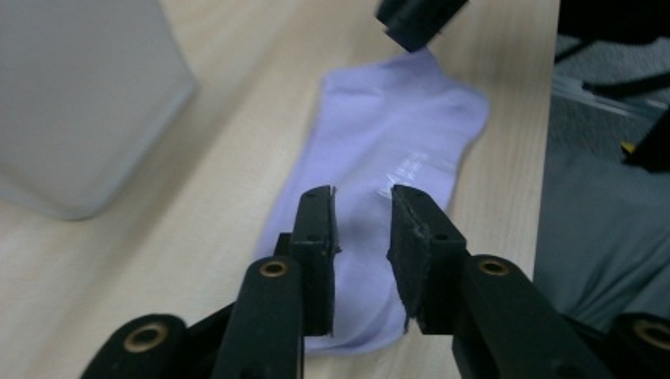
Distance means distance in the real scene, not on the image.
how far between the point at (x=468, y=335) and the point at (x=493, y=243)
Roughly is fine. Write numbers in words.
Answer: One hundred twenty-four millimetres
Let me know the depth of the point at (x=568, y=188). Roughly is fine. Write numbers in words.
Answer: Two hundred forty-three millimetres
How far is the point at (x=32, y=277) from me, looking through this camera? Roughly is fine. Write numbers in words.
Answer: One hundred forty-nine millimetres
